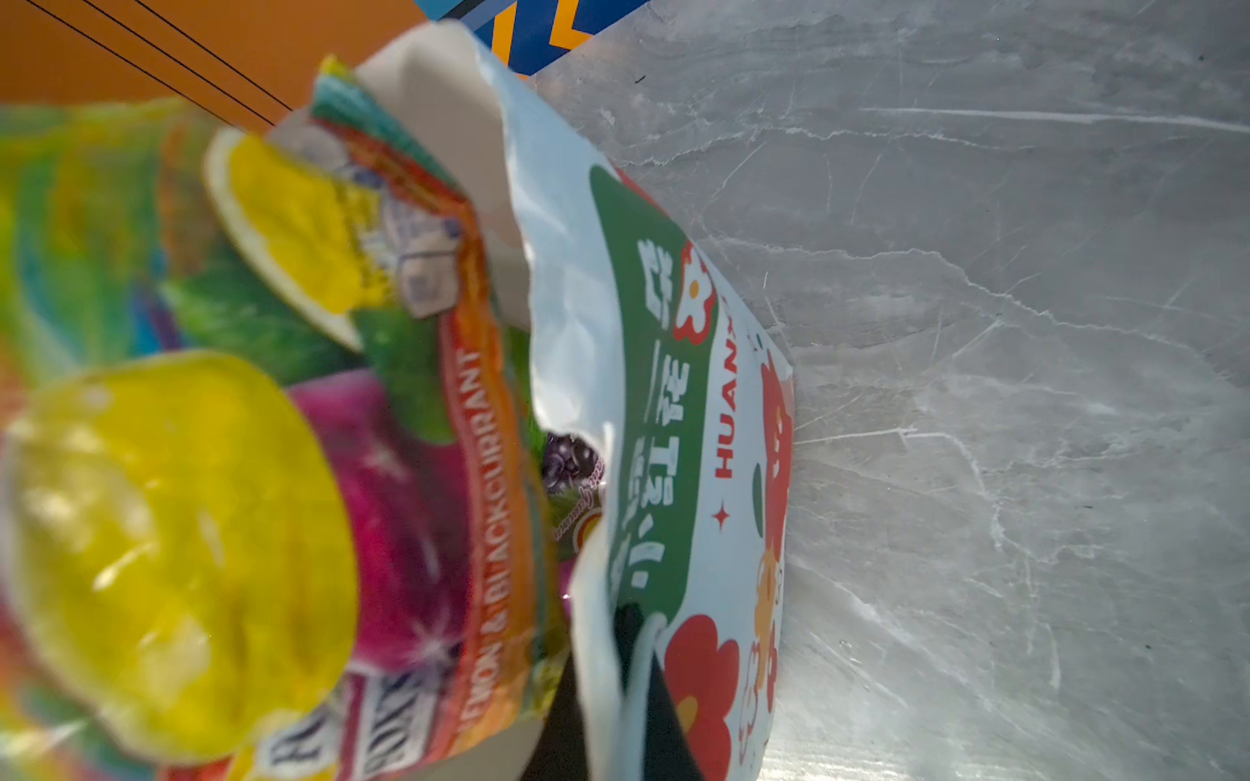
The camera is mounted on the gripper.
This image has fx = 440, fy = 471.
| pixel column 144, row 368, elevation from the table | 290mm |
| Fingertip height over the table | 217mm |
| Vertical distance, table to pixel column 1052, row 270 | 0mm |
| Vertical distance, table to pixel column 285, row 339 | 280mm |
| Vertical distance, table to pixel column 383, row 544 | 263mm |
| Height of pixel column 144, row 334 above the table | 291mm |
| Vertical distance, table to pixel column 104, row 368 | 292mm |
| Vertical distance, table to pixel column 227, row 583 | 279mm |
